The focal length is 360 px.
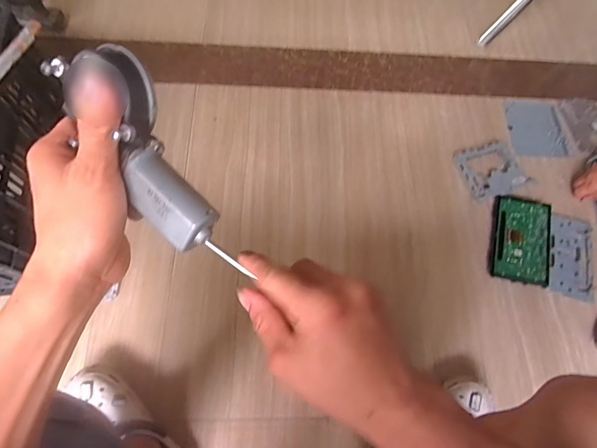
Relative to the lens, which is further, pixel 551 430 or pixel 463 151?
pixel 463 151

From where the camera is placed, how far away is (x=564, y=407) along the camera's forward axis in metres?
0.292

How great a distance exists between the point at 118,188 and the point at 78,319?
0.094 m

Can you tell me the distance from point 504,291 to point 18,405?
0.815m

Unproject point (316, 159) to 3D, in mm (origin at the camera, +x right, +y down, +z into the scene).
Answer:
(45, -160, 889)

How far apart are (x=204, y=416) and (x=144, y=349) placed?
17.3cm

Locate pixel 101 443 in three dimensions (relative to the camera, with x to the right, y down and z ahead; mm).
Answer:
(-172, 193, 318)

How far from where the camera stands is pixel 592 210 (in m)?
0.827

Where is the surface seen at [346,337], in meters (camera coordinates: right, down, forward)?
(0.028, 0.066, 0.210)

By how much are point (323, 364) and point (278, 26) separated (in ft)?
3.505

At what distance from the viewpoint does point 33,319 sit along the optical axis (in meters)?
0.220

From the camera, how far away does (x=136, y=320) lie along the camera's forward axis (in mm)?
730

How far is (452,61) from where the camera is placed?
1.004m

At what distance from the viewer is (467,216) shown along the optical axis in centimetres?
84.3

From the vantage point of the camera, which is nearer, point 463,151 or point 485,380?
point 485,380

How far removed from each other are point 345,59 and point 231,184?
48.4 centimetres

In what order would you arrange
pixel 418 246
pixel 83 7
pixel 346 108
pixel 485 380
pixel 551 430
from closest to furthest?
pixel 551 430, pixel 485 380, pixel 418 246, pixel 346 108, pixel 83 7

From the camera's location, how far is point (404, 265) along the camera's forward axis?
78.5 centimetres

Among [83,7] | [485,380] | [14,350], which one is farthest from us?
[83,7]

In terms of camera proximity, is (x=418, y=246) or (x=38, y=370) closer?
(x=38, y=370)

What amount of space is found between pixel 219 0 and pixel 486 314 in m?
1.093

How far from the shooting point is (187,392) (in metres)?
0.681

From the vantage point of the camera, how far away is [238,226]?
82.2 centimetres
